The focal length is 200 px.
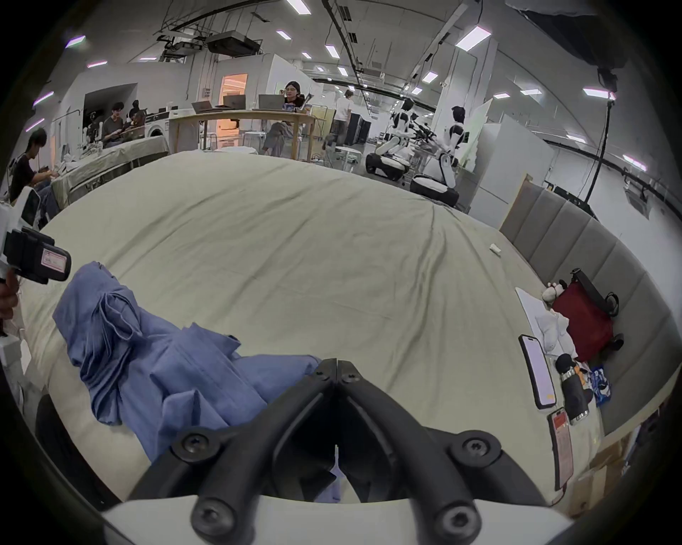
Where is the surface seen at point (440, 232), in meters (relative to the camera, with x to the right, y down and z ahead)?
(0.305, -0.125, 0.568)

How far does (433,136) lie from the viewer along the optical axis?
2007mm

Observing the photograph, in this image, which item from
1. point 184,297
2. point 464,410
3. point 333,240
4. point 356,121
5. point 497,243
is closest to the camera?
point 464,410

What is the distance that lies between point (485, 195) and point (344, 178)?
105.38 inches

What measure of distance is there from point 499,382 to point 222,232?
522 mm

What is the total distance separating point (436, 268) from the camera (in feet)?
1.30

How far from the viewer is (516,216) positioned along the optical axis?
0.76 meters

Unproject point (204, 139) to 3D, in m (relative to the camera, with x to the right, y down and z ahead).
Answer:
(-1.849, -1.809, 1.929)

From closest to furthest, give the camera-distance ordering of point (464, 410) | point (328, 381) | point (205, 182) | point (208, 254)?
point (328, 381), point (464, 410), point (208, 254), point (205, 182)

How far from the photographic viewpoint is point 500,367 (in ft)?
0.76

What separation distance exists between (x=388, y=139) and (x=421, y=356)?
398.2 centimetres

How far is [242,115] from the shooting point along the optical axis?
4.310ft

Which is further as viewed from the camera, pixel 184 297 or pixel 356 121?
pixel 356 121

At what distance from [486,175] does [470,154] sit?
641 mm

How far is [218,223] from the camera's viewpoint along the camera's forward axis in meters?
0.34

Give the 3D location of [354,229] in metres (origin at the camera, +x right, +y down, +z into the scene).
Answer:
(0.030, -0.097, 0.440)

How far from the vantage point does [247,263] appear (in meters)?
0.28

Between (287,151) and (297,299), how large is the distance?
2.61 metres

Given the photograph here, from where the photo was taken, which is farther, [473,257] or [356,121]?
[356,121]

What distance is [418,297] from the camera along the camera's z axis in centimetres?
31.5

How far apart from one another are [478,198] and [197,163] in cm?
320.0

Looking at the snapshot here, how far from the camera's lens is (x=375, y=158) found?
3.09 m

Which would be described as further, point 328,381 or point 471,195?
point 471,195
